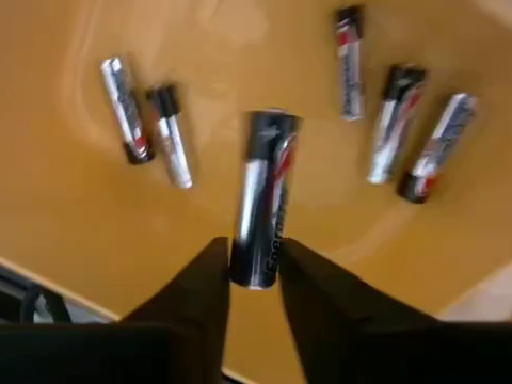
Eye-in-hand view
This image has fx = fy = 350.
gripper pushed 3.3 centimetres where it points... still short of the thinner battery @ <403, 91>? Yes or no?
yes

Do I correct left or right to get aligned with the thinner battery @ <403, 91>?
right

In the gripper's frame of reference, is the thinner battery @ <403, 91> up or down from the jaws' axis, and how much?
up 4.7 centimetres

